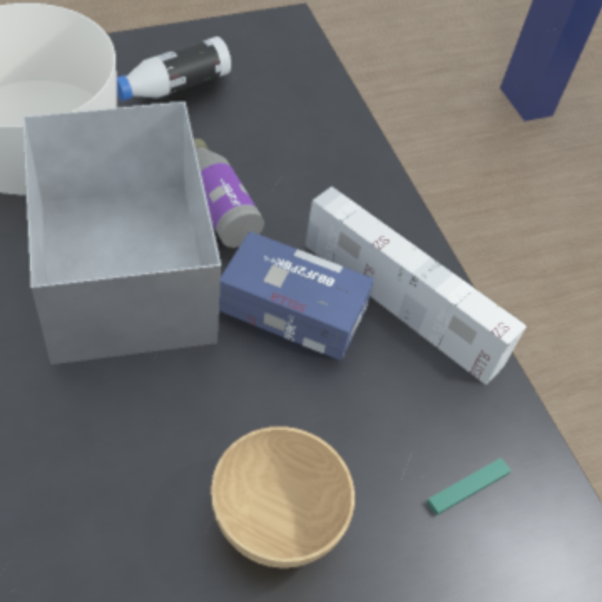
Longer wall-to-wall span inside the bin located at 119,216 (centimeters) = 23.2
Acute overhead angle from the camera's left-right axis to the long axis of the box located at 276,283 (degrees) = 22
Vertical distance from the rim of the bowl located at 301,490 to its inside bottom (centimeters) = 5.4
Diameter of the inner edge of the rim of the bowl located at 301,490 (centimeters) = 12.2
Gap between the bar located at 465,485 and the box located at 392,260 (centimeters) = 8.8
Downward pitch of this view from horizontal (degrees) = 53
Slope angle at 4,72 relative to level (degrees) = 85
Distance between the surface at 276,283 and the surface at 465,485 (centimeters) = 27.6
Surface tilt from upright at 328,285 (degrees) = 90
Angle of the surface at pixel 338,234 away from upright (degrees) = 0
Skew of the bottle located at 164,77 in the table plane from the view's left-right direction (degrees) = 33
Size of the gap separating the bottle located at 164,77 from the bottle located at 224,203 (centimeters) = 12.0
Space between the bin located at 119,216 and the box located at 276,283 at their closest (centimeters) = 0.7
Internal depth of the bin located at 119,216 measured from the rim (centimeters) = 13.2
